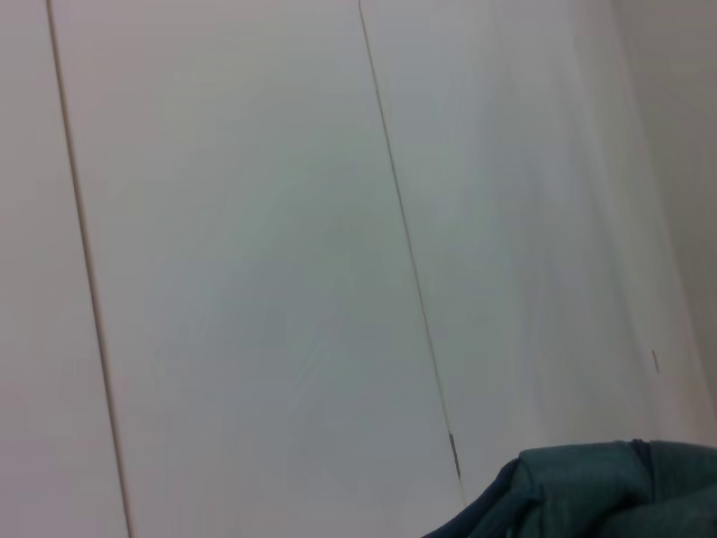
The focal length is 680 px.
Operator: The spot at 670,281 and the spot at 342,118: which is further from the camera?
Robot: the spot at 670,281
Operator: Tell me the distance from the camera to the spot at 454,380. Measure in m.
Robot: 0.701 metres
Operator: what's the real distance the spot at 28,39 to the spot at 454,380
Measure in m.
Robot: 0.486 metres
Operator: For the spot at 185,359 and the spot at 57,307, which is farther from the camera?
Robot: the spot at 185,359
Operator: Let me know the depth of the spot at 625,182. Measure in m.
Robot: 1.271 metres
Operator: Not the pixel distance, the real one: how far is the spot at 342,118 from the spot at 670,281? Measure in m.
Robot: 0.975 metres
Operator: Tell me the distance from the viewpoint to the spot at 28,39. Measure in m.
Robot: 0.410 metres
